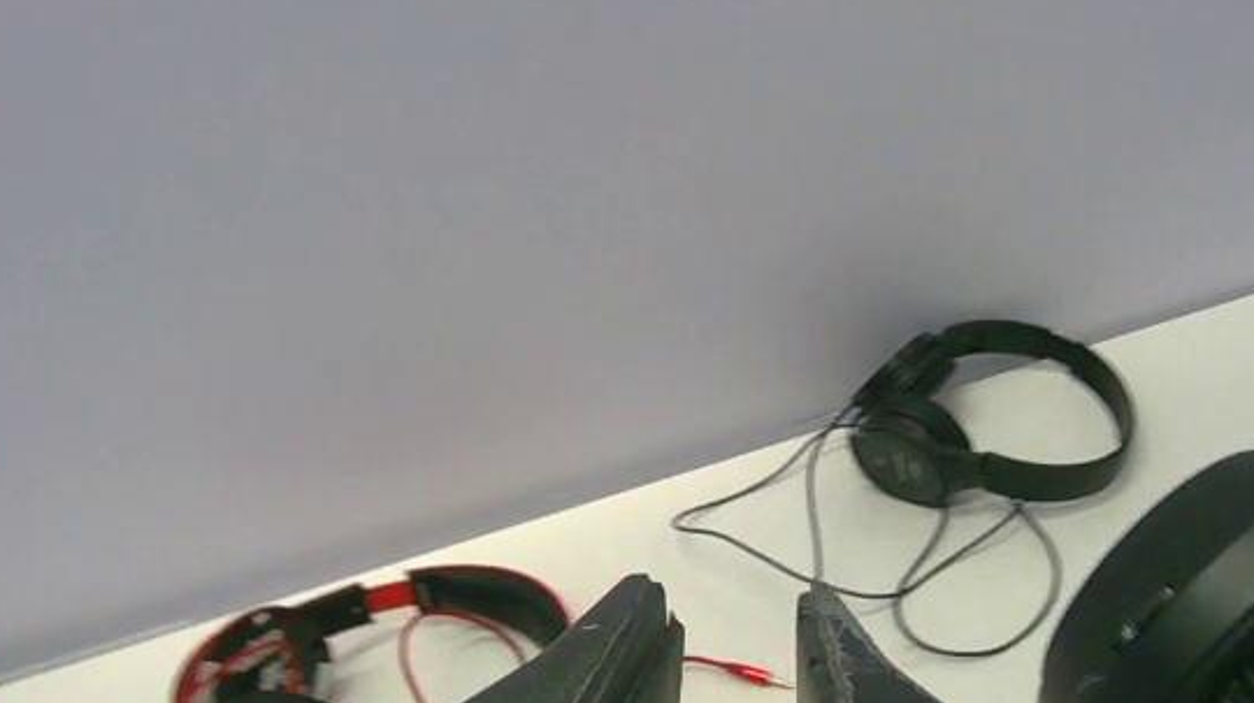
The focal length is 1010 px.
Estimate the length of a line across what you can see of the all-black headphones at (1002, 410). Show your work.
True size ~ 18.0 cm
Edge pixels: (856, 416), (1133, 406)
Apparent size = sqrt((1133 - 856)**2 + (416 - 406)**2) = 277 px
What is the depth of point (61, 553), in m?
0.588
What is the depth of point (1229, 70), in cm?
61.8
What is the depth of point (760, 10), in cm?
51.9
